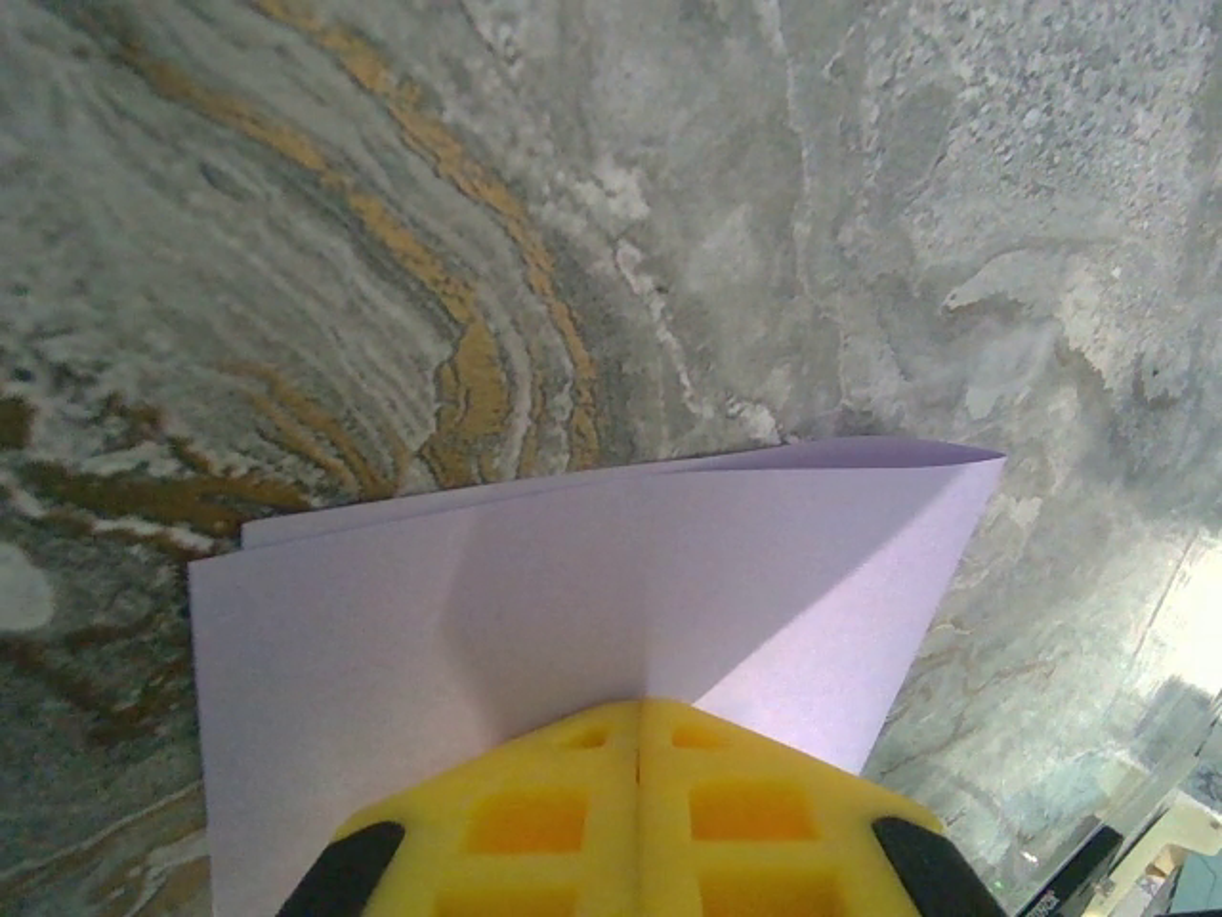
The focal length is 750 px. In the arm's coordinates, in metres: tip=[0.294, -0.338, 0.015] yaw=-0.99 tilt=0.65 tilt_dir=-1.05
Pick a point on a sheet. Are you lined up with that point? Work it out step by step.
Sheet: pixel (575, 595)
Going straight down, the gripper lands at: (626, 736)
Offset right in the image ≈ -0.008 m
Offset up in the image ≈ 0.027 m
Image right, in the arm's axes = (cos(yaw), sin(yaw)) = (cos(-0.99), sin(-0.99)) = (0.549, -0.836)
Image up, in the arm's axes = (-sin(yaw), cos(yaw)) = (0.836, 0.549)
Move = offset right × image right + offset up × image up = -0.008 × (0.549, -0.836) + 0.027 × (0.836, 0.549) = (0.018, 0.022) m
New position = tip + move = (0.294, -0.338) + (0.018, 0.022) = (0.312, -0.316) m
Distance to move = √(0.018² + 0.022²) = 0.028 m
Lined up (within 0.02 m)? 0.028 ≥ 0.02, so no
